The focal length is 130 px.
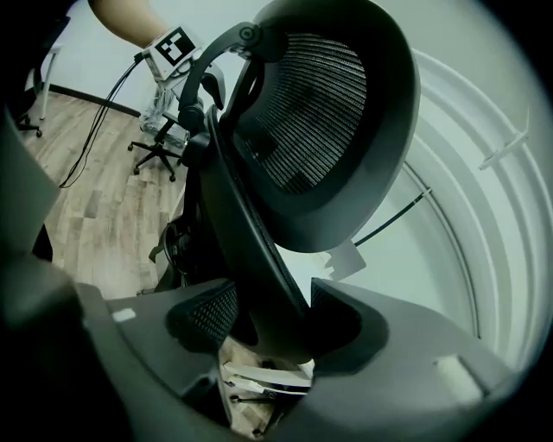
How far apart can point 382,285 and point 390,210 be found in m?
0.591

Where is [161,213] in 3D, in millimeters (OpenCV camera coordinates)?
(-979, -35, 896)

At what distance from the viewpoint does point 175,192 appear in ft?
3.670

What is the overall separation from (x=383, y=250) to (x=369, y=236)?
0.506 ft

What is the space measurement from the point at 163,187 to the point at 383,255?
6.636 ft

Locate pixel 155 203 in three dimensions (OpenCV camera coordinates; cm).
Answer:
(-105.4, -12.7, 89.9)

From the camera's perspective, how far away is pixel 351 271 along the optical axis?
0.706 m

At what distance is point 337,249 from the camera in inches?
29.65

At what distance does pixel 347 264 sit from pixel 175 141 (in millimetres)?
1637

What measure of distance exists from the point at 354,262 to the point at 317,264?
22.8 cm

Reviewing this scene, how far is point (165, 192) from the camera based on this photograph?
3.349 ft

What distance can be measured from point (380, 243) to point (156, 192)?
6.448 feet

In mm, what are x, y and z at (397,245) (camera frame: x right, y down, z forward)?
(914, 211, 768)

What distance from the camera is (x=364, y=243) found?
35.94 inches

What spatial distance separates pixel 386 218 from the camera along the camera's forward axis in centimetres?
83.2

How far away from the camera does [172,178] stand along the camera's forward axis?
1.131 metres

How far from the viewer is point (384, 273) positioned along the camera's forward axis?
79.8cm

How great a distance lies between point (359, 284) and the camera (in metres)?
0.895
